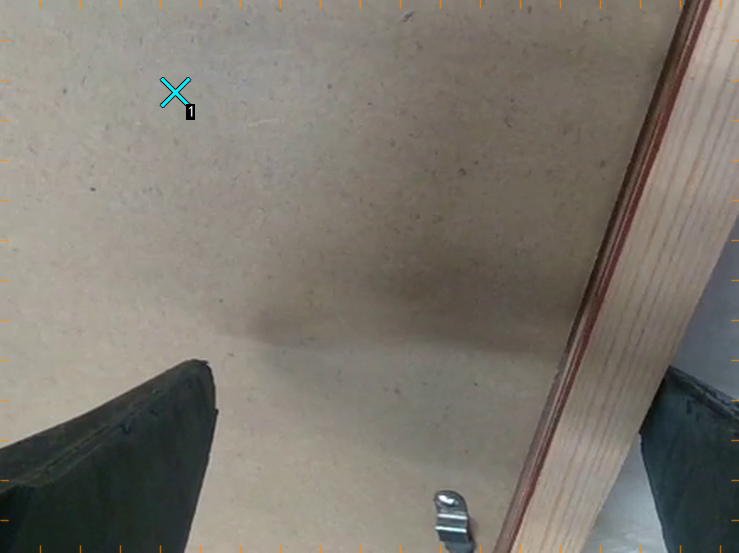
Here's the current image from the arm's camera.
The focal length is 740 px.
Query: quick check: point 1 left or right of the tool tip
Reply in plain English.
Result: Pretty sure it's left.
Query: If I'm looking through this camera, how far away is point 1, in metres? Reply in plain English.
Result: 0.139 m or so.
